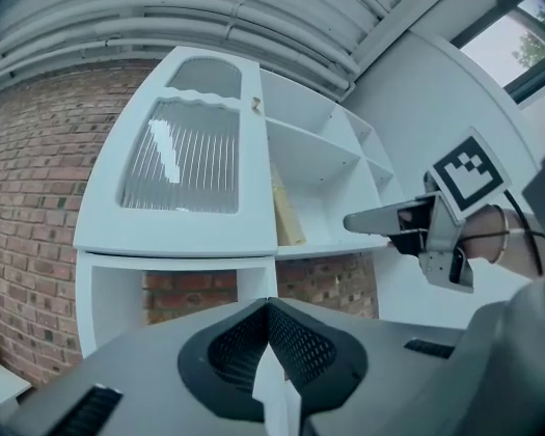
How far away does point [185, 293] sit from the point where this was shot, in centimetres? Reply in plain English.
From where the picture was taken, point [185, 293] is about 42.5 centimetres away.
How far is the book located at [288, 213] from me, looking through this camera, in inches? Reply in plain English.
The book located at [288, 213] appears at a camera distance of 14.0 inches.
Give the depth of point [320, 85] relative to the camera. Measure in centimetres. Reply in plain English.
Looking through the camera, point [320, 85] is about 103.3 centimetres away.
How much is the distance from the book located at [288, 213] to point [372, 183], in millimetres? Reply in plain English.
The vector from the book located at [288, 213] to point [372, 183] has a length of 363 millimetres.
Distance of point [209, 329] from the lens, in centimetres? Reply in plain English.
The range from the camera to point [209, 329] is 6.4 centimetres.
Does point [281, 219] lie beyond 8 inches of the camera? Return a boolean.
true
